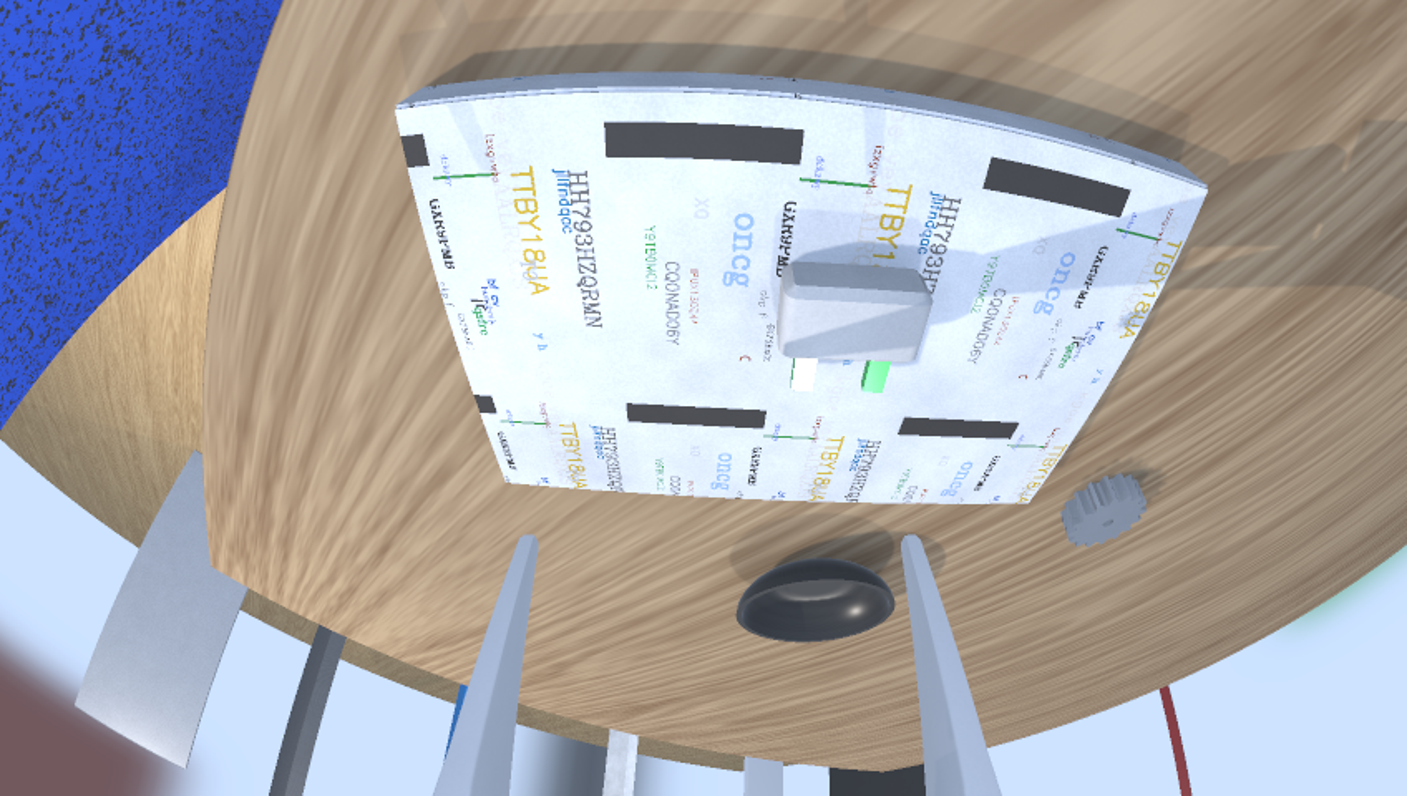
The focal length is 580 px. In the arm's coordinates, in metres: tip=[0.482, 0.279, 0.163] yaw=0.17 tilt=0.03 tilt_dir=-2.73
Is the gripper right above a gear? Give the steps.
Gear: pixel (1104, 509)
Where the gripper would land: (725, 361)
Gap right in the image ≈ 0.191 m
Gap up in the image ≈ -0.094 m
Image right, in the arm's axes = (cos(yaw), sin(yaw)) = (cos(0.17), sin(0.17)) = (0.986, 0.169)
Image up, in the arm's axes = (-sin(yaw), cos(yaw)) = (-0.169, 0.986)
Move = gap right * image right + gap up * image up = 0.191 * (0.986, 0.169) + (-0.094) * (-0.169, 0.986) = (0.204, -0.060) m
New position = tip + move = (0.482, 0.279) + (0.204, -0.060) = (0.686, 0.219) m
Length of the move = sqrt(0.204^2 + (-0.060)^2) = 0.213 m
Lined up (within 0.02 m)? 0.213 >= 0.02, so no
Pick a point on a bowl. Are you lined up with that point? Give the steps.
Bowl: pixel (815, 602)
Where the gripper would land: (725, 361)
Gap right in the image ≈ 0.055 m
Gap up in the image ≈ -0.201 m
Image right, in the arm's axes = (cos(yaw), sin(yaw)) = (cos(0.17), sin(0.17)) = (0.986, 0.169)
Image up, in the arm's axes = (-sin(yaw), cos(yaw)) = (-0.169, 0.986)
Move = gap right * image right + gap up * image up = 0.055 * (0.986, 0.169) + (-0.201) * (-0.169, 0.986) = (0.088, -0.189) m
New position = tip + move = (0.482, 0.279) + (0.088, -0.189) = (0.570, 0.090) m
Length of the move = sqrt(0.088^2 + (-0.189)^2) = 0.208 m
Lined up (within 0.02 m)? 0.208 >= 0.02, so no
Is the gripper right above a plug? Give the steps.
Plug: pixel (850, 319)
Where the gripper would land: (725, 361)
Gap right in the image ≈ 0.032 m
Gap up in the image ≈ 0.030 m
Image right, in the arm's axes = (cos(yaw), sin(yaw)) = (cos(0.17), sin(0.17)) = (0.986, 0.169)
Image up, in the arm's axes = (-sin(yaw), cos(yaw)) = (-0.169, 0.986)
Move = gap right * image right + gap up * image up = 0.032 * (0.986, 0.169) + 0.030 * (-0.169, 0.986) = (0.026, 0.035) m
New position = tip + move = (0.482, 0.279) + (0.026, 0.035) = (0.508, 0.314) m
Length of the move = sqrt(0.026^2 + 0.035^2) = 0.044 m
Lined up (within 0.02 m)? 0.044 >= 0.02, so no
